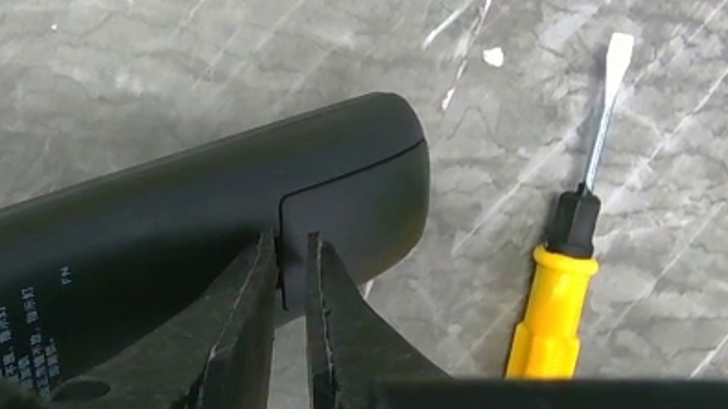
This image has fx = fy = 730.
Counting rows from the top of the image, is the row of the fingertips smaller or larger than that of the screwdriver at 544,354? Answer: The row number is smaller for the fingertips.
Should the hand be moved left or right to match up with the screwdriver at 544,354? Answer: Right, no doubt.
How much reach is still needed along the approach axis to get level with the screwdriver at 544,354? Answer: Looks like 17 millimetres.
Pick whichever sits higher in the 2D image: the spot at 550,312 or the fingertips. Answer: The fingertips are higher in the 2D image.
